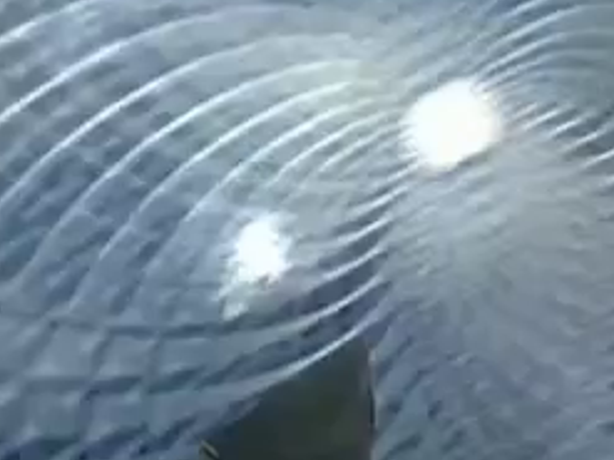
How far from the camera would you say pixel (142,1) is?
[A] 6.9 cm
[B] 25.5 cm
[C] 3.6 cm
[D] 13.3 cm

D

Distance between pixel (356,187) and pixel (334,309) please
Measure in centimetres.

2.2 cm

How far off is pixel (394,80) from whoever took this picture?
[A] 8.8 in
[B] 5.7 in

B

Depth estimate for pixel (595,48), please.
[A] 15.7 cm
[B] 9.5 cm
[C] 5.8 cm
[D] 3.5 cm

A

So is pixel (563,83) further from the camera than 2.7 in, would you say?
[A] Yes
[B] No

A

